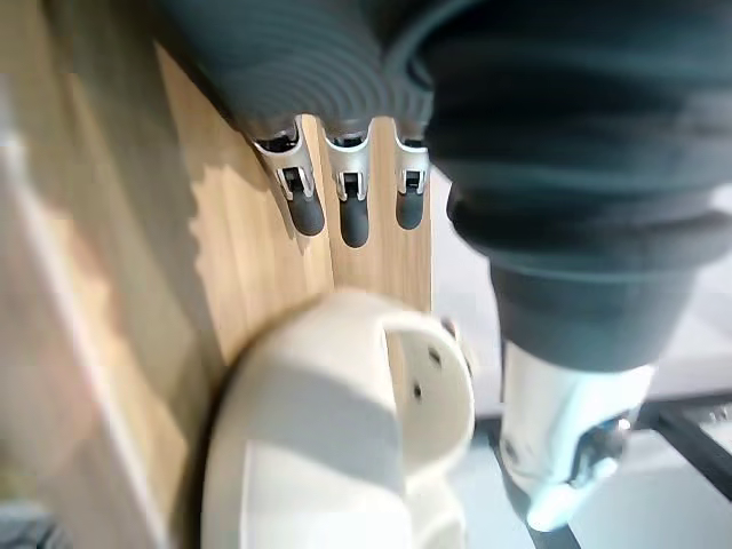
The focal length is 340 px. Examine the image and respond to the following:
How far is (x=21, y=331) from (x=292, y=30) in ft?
0.184

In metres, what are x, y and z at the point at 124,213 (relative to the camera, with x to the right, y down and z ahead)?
(-0.036, -0.010, 0.049)

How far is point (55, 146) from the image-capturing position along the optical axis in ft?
0.126

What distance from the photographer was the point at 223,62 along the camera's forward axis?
2.40 inches

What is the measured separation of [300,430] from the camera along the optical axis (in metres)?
0.080

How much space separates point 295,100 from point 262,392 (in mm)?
67

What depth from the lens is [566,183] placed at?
4.8cm

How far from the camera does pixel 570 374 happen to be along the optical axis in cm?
6.3

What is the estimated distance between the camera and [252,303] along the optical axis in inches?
3.66

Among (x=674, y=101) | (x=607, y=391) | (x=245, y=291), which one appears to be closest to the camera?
(x=674, y=101)

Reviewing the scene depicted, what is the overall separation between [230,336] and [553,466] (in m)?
0.083

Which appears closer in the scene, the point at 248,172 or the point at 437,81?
the point at 437,81

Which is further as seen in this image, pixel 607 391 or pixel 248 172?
pixel 248 172

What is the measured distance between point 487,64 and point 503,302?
1.55 inches

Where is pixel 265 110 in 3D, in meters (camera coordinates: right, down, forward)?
(-0.024, -0.038, 0.075)

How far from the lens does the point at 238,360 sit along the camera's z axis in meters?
0.090

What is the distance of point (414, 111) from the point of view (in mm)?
70

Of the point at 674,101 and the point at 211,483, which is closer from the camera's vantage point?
the point at 674,101

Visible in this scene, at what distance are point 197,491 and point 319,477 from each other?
0.94 inches

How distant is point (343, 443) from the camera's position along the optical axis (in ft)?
0.269

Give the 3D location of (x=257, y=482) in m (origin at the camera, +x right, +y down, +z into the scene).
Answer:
(-0.023, 0.039, 0.067)

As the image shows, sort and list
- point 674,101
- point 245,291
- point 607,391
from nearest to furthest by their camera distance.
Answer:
point 674,101 → point 607,391 → point 245,291

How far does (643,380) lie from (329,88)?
0.262 feet
